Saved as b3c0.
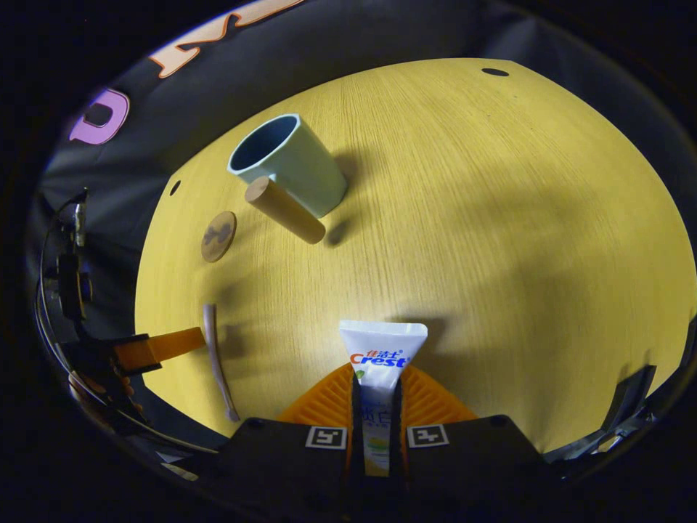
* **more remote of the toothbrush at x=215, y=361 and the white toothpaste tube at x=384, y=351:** toothbrush
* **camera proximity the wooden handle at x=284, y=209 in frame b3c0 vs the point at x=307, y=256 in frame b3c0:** wooden handle at x=284, y=209 in frame b3c0
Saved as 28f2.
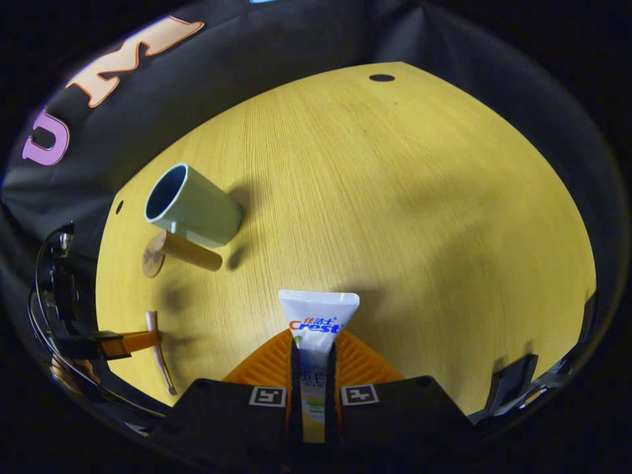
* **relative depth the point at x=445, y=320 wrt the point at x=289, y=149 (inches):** -5.3
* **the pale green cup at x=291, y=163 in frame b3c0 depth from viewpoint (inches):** 6.5
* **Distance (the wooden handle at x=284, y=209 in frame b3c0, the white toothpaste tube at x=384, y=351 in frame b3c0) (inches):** 4.8
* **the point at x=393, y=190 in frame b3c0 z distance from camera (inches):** 8.4
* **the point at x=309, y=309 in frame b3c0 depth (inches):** 8.3
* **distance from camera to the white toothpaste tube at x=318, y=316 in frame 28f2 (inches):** 4.4
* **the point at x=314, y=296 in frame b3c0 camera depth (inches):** 8.4
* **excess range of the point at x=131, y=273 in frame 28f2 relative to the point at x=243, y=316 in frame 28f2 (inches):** 4.1
